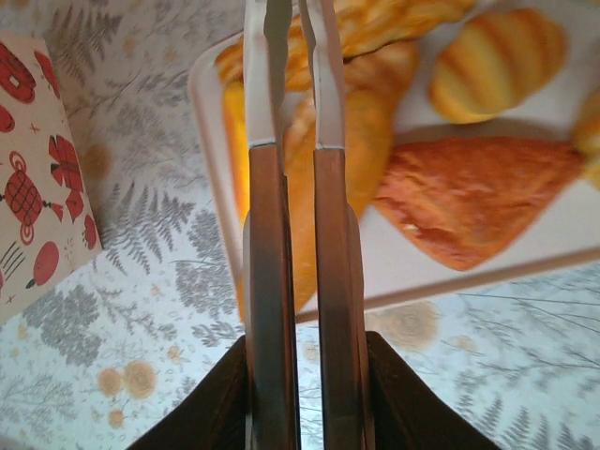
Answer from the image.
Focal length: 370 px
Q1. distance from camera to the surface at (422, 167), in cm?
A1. 25.2

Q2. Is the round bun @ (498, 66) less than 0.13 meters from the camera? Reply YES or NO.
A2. NO.

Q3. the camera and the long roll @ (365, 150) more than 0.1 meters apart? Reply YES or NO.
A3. YES.

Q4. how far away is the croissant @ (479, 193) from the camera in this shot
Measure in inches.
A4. 9.2

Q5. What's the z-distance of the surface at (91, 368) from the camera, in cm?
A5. 39.8

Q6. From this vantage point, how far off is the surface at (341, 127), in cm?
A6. 8.7

